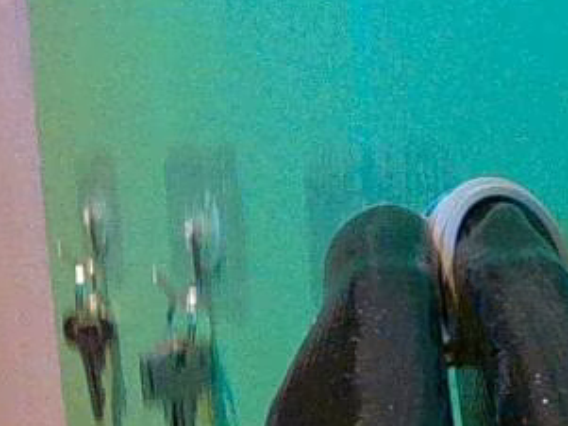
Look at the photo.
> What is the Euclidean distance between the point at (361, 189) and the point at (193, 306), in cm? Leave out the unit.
11
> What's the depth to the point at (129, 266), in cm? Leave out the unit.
33
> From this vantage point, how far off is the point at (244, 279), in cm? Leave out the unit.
24
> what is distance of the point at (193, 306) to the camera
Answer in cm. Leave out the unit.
27
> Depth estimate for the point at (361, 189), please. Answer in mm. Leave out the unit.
183
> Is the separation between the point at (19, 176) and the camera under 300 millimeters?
No.
